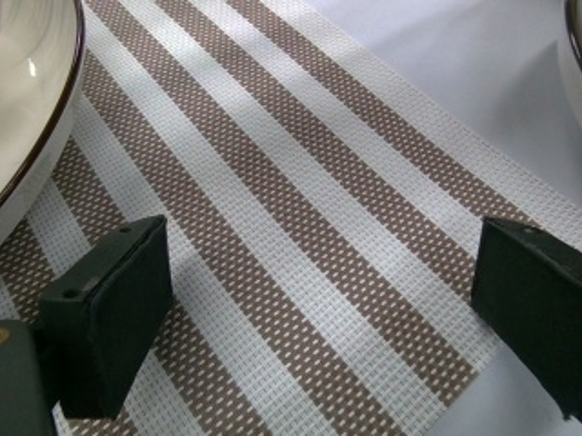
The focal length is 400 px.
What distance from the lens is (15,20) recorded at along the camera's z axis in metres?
0.135

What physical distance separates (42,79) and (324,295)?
11.1 centimetres

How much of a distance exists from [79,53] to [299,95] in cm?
6.8

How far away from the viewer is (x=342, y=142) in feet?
0.412

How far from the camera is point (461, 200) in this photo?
11.6cm

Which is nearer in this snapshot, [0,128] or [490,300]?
[490,300]

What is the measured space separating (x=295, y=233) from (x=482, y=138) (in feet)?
0.228

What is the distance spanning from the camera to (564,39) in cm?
10.8

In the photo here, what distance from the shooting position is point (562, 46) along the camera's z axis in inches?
4.36

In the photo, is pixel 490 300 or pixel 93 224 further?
pixel 93 224

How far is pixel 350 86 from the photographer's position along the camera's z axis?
13.8 cm

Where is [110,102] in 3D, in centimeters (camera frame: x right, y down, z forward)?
(-6.2, -3.9, 13.3)

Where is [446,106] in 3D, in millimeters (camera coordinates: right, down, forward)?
(53, -38, 134)

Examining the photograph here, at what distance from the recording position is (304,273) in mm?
104

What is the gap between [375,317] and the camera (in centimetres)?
9.9

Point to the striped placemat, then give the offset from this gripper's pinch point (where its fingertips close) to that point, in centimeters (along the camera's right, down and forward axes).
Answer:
(311, 209), offset (-0.3, -1.0, 0.0)

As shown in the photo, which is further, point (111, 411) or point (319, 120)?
point (319, 120)
